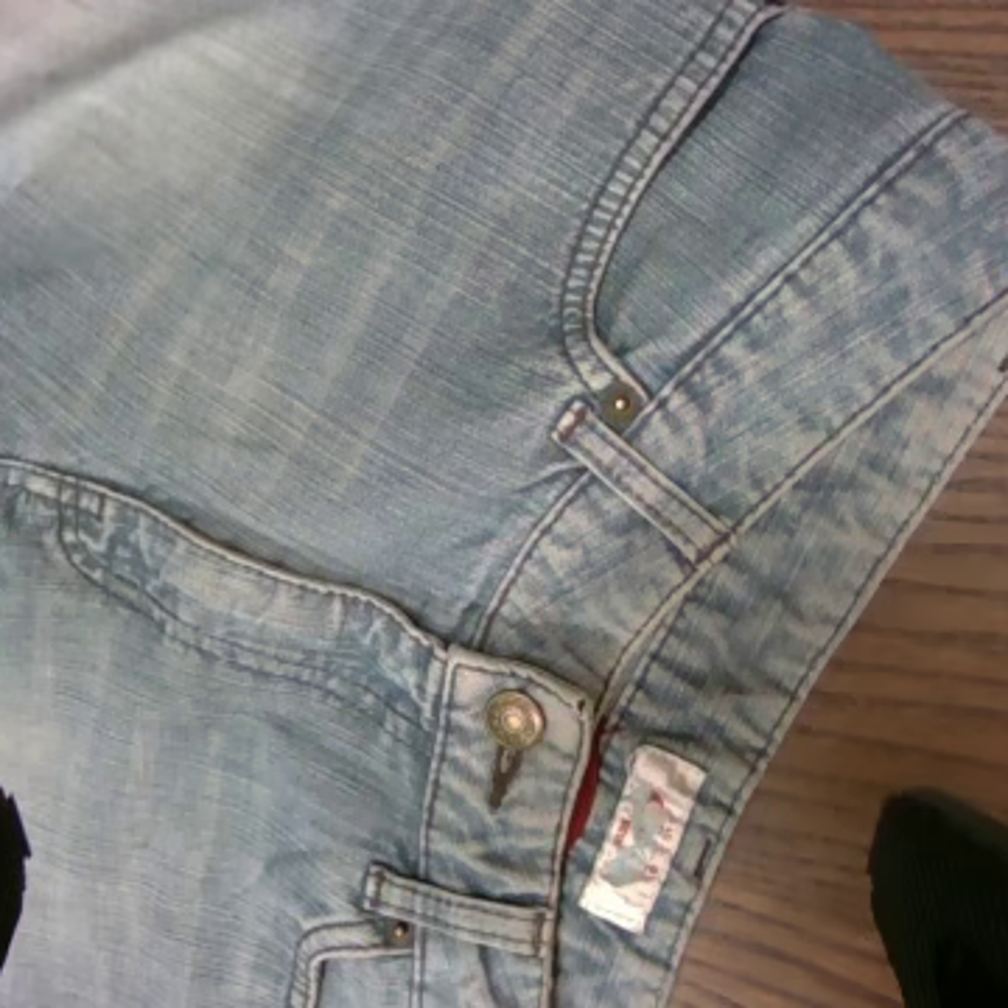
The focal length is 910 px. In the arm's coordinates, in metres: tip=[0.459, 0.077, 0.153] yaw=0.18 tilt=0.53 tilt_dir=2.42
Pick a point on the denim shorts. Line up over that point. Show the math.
Denim shorts: at (432, 340)
Where the gripper would land: (648, 618)
Error right in the picture ≈ -0.062 m
Error up in the picture ≈ 0.077 m
Picture right, in the arm's axes = (cos(yaw), sin(yaw)) = (cos(0.18), sin(0.18)) = (0.984, 0.179)
Picture up, in the arm's axes = (-sin(yaw), cos(yaw)) = (-0.179, 0.984)
Move = error right · picture right + error up · picture up = -0.062 · (0.984, 0.179) + 0.077 · (-0.179, 0.984) = (-0.075, 0.065) m
Target = tip + move = (0.459, 0.077) + (-0.075, 0.065) = (0.384, 0.142) m
Distance to move = √((-0.075)² + 0.065²) = 0.099 m
Already lined up (within 0.02 m)? 0.099 ≥ 0.02, so no
